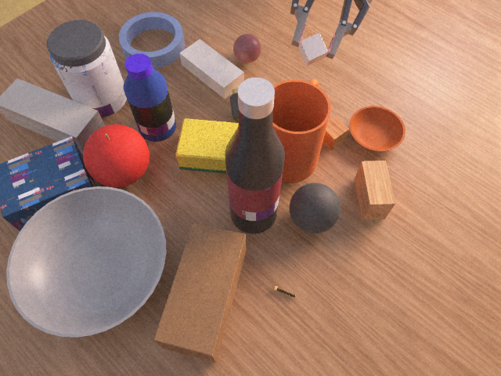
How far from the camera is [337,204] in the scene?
505mm

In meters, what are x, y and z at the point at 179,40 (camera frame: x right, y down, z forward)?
(-0.109, -0.227, 0.665)

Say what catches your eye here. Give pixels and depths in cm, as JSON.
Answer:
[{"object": "sponge", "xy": [204, 145], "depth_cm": 55.9}, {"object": "block", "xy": [312, 49], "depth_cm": 56.6}]

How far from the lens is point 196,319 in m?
0.436

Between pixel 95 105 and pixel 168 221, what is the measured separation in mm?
195

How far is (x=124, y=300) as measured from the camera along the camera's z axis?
0.492 metres

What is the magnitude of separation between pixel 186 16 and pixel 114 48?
0.132 m

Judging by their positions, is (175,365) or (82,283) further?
(82,283)

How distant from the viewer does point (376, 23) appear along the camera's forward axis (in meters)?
0.717

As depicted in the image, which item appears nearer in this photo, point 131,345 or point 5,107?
point 131,345

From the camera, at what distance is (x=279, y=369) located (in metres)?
0.466

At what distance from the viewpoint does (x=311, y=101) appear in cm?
53.0

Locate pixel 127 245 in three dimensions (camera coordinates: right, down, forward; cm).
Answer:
(-15.0, 7.0, 52.7)

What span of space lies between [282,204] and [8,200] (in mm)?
329

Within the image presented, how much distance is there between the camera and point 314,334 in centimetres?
48.3

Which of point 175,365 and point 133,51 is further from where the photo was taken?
point 133,51

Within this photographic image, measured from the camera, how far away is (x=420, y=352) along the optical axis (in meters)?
0.475

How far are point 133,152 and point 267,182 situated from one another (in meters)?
0.188
